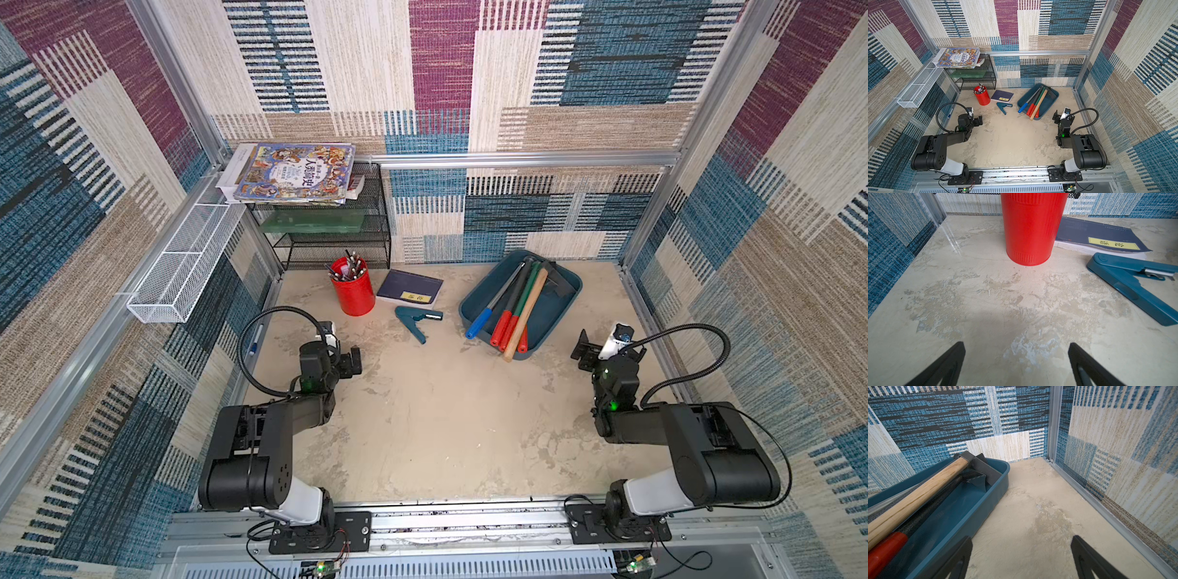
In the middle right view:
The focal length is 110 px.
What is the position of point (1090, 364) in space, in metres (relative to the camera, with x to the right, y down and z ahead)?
(0.048, 0.048, 0.071)

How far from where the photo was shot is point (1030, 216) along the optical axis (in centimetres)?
15.1

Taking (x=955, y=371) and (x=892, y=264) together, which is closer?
(x=955, y=371)

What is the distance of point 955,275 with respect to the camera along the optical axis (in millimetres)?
208

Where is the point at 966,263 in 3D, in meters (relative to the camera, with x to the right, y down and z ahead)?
(-0.107, -0.045, 0.224)

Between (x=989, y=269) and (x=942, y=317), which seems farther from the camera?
(x=989, y=269)

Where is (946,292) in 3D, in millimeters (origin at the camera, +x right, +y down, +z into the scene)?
(-125, 9, 188)

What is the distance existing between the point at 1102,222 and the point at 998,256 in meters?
0.308

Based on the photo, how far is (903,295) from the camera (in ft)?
0.609

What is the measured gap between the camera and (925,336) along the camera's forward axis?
150 mm

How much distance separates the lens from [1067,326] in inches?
6.22

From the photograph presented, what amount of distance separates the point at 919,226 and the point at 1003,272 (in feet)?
1.022

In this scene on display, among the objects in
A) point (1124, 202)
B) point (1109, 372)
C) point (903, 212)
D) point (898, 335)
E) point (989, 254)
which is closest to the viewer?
point (1109, 372)

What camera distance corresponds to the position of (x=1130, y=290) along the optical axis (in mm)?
173

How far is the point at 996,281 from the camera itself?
7.88 inches

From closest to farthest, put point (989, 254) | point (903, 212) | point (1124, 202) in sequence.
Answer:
point (989, 254), point (903, 212), point (1124, 202)

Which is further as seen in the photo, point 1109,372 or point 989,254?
point 989,254

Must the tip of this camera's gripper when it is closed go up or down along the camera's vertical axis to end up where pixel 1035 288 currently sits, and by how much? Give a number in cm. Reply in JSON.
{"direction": "up", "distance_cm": 4.7}

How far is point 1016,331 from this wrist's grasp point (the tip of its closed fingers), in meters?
0.060

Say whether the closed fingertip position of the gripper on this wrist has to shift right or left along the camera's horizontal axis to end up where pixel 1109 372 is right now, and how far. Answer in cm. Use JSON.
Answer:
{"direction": "right", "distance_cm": 5.3}

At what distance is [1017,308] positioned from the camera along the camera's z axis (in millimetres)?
172

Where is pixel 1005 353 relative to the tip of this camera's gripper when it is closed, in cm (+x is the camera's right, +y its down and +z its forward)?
(-1.7, 3.0, 4.5)

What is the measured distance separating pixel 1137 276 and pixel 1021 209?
24.5cm

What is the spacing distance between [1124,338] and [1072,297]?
0.082m

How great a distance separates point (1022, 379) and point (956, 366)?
81mm

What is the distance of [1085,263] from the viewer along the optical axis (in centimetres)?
22.6

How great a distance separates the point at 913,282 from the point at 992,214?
0.291 m
